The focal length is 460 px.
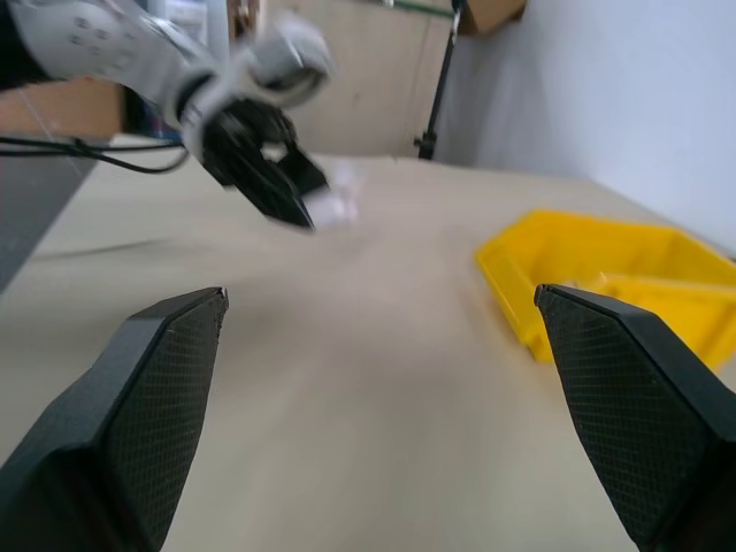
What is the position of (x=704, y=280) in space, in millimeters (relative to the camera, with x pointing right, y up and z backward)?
(291, -4, -379)

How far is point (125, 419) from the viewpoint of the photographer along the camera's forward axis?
0.060m

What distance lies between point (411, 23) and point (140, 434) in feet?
3.726

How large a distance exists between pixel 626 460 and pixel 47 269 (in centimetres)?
40.0

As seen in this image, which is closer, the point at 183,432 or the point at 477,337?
the point at 183,432

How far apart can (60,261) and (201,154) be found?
17.2 centimetres

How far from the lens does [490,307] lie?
1.269ft

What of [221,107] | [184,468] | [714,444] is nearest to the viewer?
[714,444]

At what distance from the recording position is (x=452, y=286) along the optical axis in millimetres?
406

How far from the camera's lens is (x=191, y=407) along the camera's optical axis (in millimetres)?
80

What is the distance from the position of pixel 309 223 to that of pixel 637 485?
0.238 metres

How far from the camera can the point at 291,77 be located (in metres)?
0.278

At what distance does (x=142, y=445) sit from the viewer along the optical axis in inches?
2.51

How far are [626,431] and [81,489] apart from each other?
0.259 feet

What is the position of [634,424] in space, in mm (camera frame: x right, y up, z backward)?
(42, -23, -69)

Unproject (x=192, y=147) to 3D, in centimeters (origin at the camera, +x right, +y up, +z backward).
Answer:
(-10.8, 8.2, -28.7)

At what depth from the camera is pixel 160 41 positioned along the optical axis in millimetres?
296

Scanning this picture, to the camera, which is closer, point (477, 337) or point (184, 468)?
point (184, 468)

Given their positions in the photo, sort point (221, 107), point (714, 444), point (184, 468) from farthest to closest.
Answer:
point (221, 107)
point (184, 468)
point (714, 444)

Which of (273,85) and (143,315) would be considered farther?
(273,85)

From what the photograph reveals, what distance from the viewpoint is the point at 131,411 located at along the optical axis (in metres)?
0.061

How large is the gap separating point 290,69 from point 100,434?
0.260 meters

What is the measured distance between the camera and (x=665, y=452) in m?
0.063
